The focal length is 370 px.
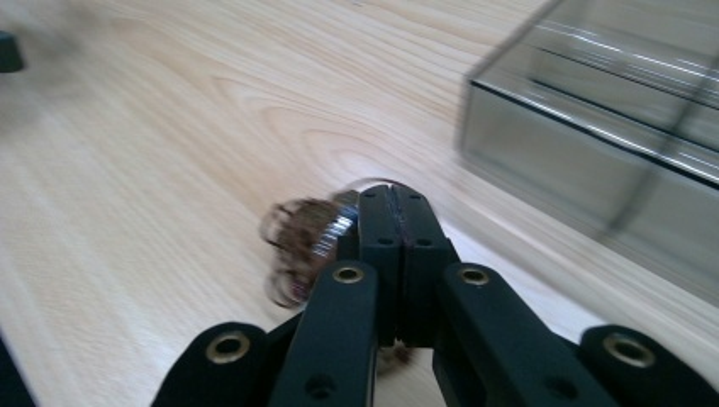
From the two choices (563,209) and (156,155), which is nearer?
(563,209)

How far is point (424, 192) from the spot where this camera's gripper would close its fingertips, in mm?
45

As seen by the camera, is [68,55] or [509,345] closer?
[509,345]

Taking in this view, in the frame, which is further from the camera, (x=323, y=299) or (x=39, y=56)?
(x=39, y=56)

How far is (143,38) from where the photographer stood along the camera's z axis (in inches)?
9.70

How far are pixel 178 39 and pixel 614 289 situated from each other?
273mm

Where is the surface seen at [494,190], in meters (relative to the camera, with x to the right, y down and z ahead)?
(0.055, -0.005, 0.149)

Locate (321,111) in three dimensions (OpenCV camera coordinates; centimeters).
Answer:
(-1.9, -4.7, 18.7)

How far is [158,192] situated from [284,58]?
4.20 inches

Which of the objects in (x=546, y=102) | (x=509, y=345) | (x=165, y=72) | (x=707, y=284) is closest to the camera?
(x=509, y=345)

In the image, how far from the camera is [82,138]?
0.192m

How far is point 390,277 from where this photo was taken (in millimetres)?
80

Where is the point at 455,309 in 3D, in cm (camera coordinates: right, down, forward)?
(1.7, 1.9, 6.6)

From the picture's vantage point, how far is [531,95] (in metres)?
0.178

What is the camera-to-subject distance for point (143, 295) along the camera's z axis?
0.446 feet

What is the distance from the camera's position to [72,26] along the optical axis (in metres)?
0.266

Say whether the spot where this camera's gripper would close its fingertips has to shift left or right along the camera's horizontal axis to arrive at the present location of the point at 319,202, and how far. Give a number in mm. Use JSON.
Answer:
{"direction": "left", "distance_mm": 22}

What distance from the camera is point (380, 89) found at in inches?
7.59

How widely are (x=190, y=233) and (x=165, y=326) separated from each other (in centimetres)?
3.8

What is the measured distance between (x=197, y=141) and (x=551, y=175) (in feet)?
0.535

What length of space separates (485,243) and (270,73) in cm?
15.1

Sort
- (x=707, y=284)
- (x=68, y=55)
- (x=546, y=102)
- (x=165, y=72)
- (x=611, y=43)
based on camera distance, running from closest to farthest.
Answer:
1. (x=707, y=284)
2. (x=546, y=102)
3. (x=611, y=43)
4. (x=165, y=72)
5. (x=68, y=55)

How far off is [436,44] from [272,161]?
0.119m

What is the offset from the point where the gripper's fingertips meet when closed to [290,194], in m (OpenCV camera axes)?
(-0.038, -0.010, 0.045)

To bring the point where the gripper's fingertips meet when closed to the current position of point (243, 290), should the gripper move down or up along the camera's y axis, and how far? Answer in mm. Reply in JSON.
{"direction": "down", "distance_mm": 25}

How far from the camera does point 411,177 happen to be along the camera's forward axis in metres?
0.157

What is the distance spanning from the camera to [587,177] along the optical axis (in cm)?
14.8
